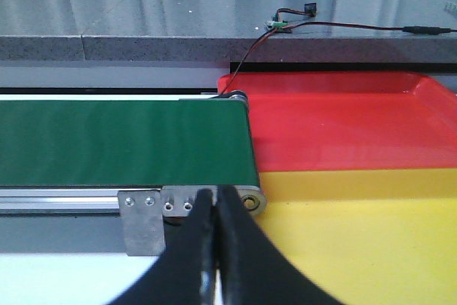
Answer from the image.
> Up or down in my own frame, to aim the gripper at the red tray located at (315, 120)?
down
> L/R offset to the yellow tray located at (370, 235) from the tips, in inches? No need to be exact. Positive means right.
5
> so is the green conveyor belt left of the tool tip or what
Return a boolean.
True
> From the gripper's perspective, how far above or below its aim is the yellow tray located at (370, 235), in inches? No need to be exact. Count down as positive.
6
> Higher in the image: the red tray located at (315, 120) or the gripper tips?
The red tray located at (315, 120)
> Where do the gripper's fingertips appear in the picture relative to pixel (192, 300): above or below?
Above
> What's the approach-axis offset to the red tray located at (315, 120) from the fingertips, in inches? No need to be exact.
15
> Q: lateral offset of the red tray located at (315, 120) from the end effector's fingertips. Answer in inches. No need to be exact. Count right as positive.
5
